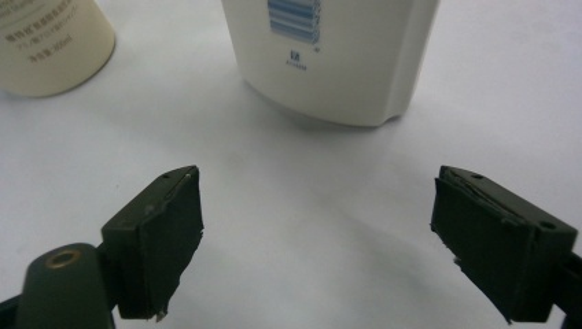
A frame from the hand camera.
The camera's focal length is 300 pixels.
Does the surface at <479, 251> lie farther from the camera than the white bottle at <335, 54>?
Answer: No
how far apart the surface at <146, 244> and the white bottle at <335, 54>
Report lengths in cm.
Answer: 10.0
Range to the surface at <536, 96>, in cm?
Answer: 15.9
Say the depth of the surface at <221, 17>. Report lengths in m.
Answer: 0.211
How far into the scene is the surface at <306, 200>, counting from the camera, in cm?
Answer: 14.2
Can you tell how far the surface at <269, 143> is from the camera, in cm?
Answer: 15.8
